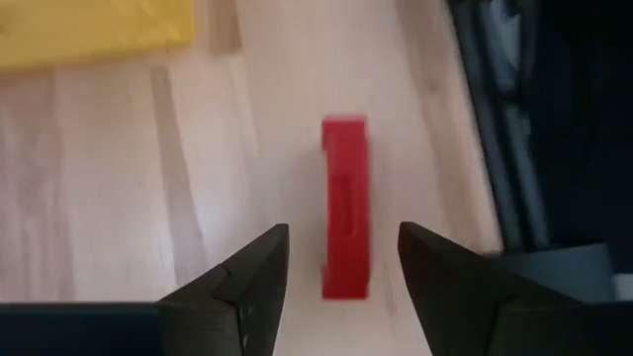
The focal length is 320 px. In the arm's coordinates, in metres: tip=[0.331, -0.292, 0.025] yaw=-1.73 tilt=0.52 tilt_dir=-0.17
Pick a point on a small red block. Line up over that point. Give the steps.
Small red block: pixel (345, 202)
Going straight down, the gripper lands at: (347, 237)
Error right in the image ≈ 0.000 m
Error up in the image ≈ 0.012 m
Image right, in the arm's axes = (cos(yaw), sin(yaw)) = (cos(-1.73), sin(-1.73)) = (-0.159, -0.987)
Image up, in the arm's axes = (-sin(yaw), cos(yaw)) = (0.987, -0.159)
Move = error right × image right + error up × image up = 0.000 × (-0.159, -0.987) + 0.012 × (0.987, -0.159) = (0.012, -0.002) m
Goal = tip + move = (0.331, -0.292) + (0.012, -0.002) = (0.343, -0.294) m
Length of the move = √(0.012² + (-0.002)²) = 0.012 m
Lined up already (within 0.02 m)? 0.012 < 0.02, so yes
